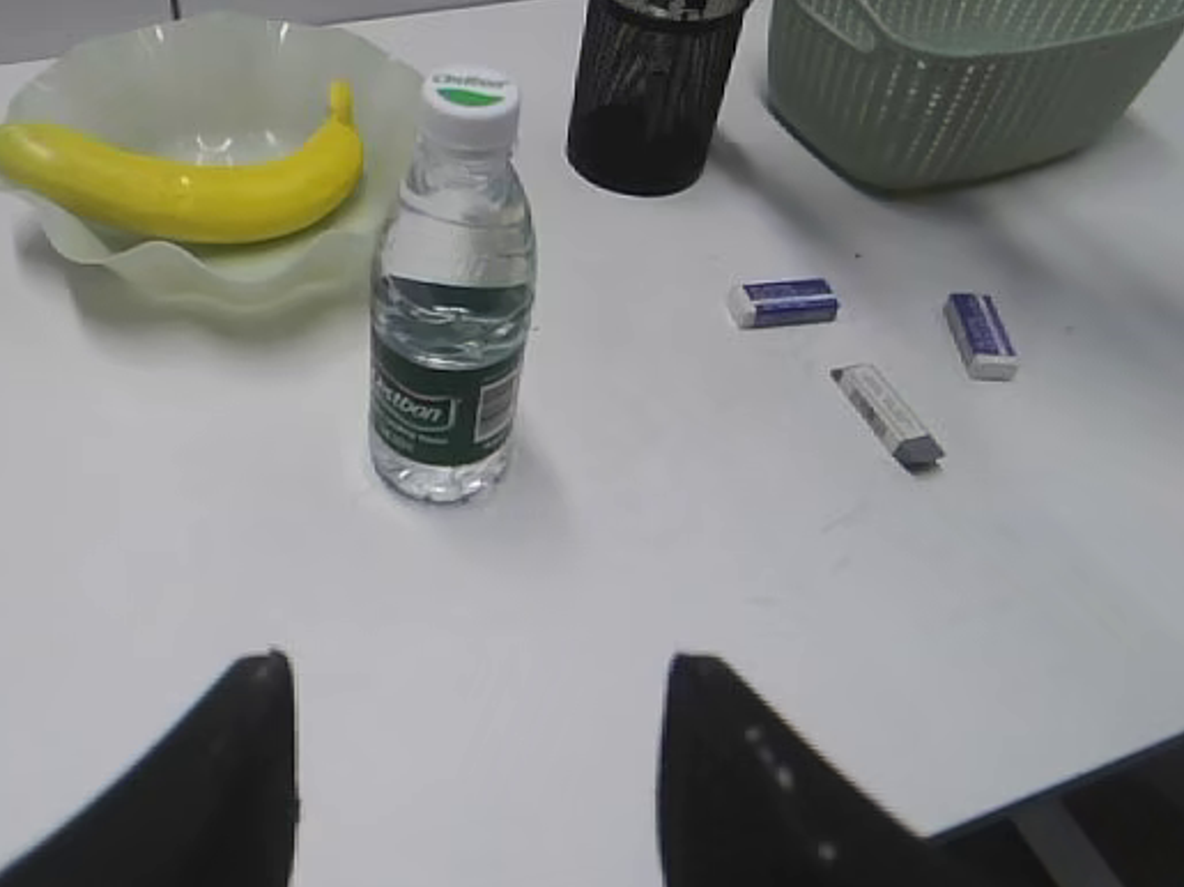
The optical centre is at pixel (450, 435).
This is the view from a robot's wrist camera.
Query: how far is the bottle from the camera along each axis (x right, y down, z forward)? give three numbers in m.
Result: (0.001, -0.053, 0.367)
